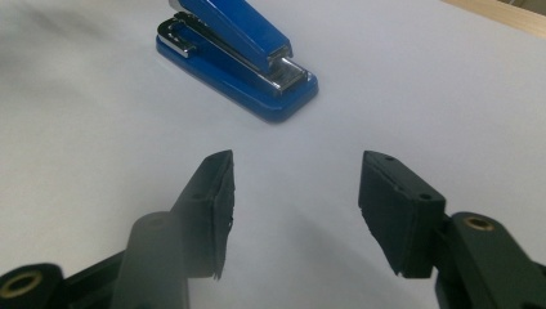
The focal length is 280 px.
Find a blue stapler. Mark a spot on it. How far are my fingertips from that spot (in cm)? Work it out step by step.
Where the fingertips would meet: at (294, 170), depth ≈ 11.2 cm
Blue stapler: at (219, 39), depth ≈ 19.3 cm
Forward = object depth − fingertip depth = 19.3 − 11.2 = 8.1 cm
Right of the fingertips ≈ -4.5 cm
Down from the fingertips ≈ -8.6 cm
Distance = √(forward² + right² + down²) = √(8.1² + (-4.5)² + (-8.6)²) = 12.6 cm
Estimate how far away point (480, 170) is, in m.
0.161
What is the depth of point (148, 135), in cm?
17.3
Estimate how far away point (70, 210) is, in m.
0.143
